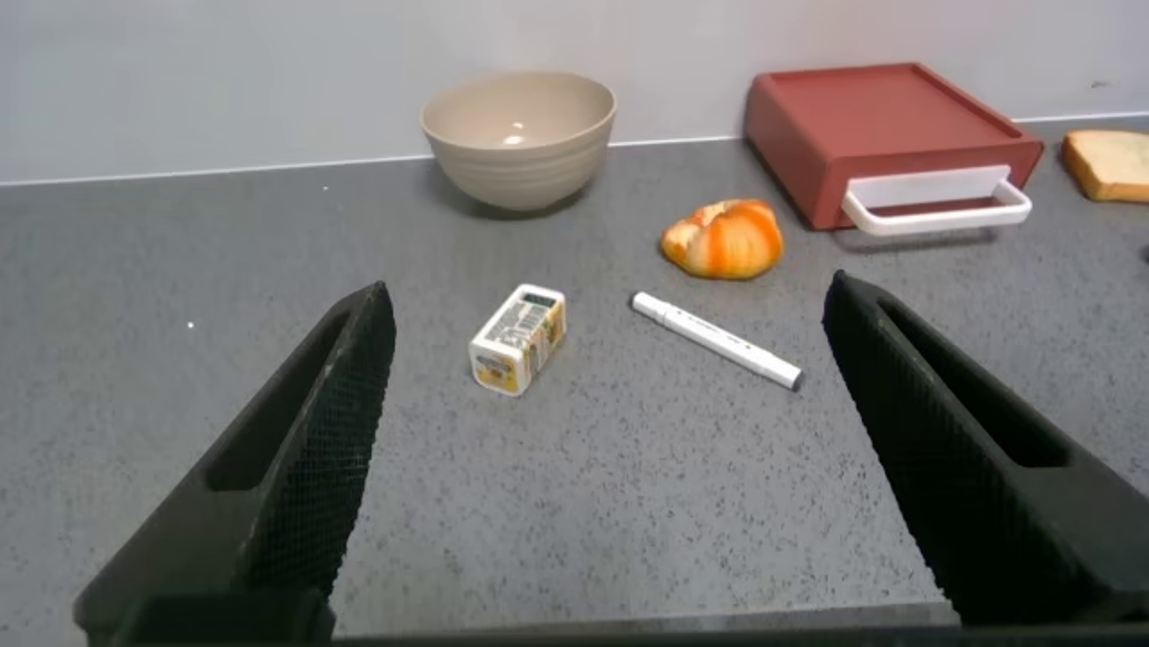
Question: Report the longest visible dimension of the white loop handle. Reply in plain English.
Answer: 15.5 cm or so.

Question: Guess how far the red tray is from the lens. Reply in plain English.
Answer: It's about 56.4 cm away.

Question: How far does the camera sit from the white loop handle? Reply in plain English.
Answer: 52.2 cm, roughly.

